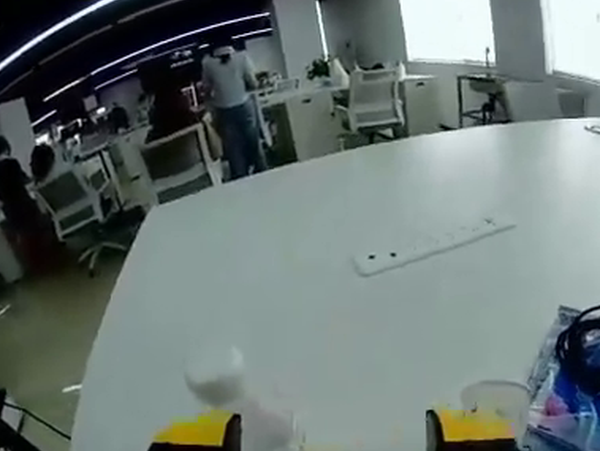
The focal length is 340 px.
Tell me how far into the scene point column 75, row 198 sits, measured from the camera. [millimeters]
2227
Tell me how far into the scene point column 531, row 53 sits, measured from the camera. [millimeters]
2107
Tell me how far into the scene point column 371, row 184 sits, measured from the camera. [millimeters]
742
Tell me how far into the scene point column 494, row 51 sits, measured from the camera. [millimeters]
2515
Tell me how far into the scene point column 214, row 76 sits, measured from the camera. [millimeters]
2424
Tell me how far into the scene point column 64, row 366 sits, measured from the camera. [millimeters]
1549
